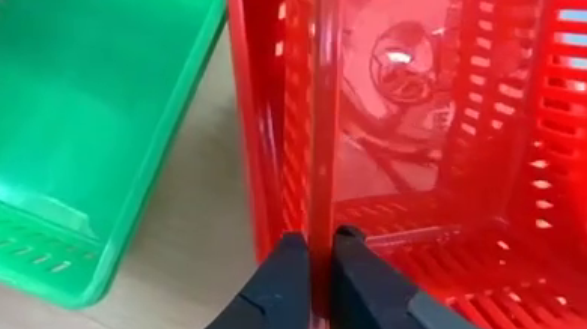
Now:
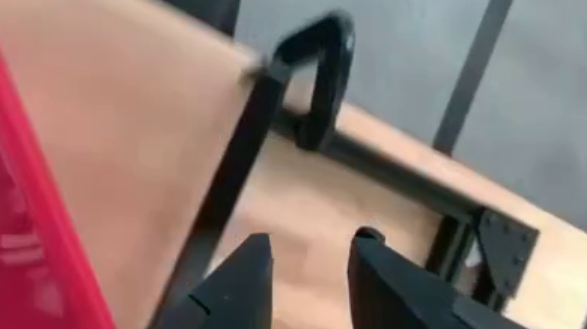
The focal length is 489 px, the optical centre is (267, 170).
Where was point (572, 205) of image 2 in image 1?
out of view
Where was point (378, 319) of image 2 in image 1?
on the gripper
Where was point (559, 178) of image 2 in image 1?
out of view
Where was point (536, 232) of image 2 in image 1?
out of view
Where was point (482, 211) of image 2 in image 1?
out of view
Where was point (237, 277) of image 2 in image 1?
on the gripper
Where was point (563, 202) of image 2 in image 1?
out of view
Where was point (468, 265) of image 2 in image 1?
out of view
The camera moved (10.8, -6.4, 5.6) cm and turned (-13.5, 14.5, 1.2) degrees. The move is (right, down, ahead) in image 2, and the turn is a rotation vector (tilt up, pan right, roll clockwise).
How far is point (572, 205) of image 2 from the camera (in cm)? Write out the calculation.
Match in image 1: out of view, so can't triangulate
Depth ≈ 148.4 cm
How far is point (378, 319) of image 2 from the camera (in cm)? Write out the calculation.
Match in image 1: it moves with the camera, so can't triangulate
Depth ≈ 8.5 cm
